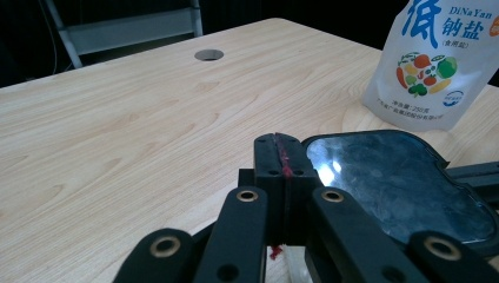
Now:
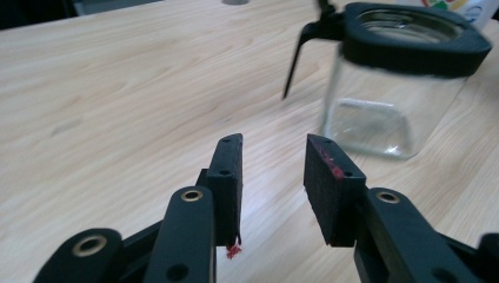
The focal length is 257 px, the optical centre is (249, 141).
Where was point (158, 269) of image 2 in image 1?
on the gripper
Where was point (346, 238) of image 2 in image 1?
on the gripper
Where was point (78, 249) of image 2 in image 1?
on the gripper
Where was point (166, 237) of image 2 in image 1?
on the gripper
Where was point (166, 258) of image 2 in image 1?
on the gripper
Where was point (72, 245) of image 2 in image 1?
on the gripper
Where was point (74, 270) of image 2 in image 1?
on the gripper
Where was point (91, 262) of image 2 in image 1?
on the gripper
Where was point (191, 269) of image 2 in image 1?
on the gripper
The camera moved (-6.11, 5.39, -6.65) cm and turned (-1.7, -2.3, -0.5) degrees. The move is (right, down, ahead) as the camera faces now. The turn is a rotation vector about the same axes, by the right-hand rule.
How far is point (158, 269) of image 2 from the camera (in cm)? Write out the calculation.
Match in image 1: it moves with the camera, so can't triangulate
Depth by eye ~ 4.9 cm
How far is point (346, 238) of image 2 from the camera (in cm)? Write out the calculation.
Match in image 1: it moves with the camera, so can't triangulate
Depth by eye ~ 8.0 cm
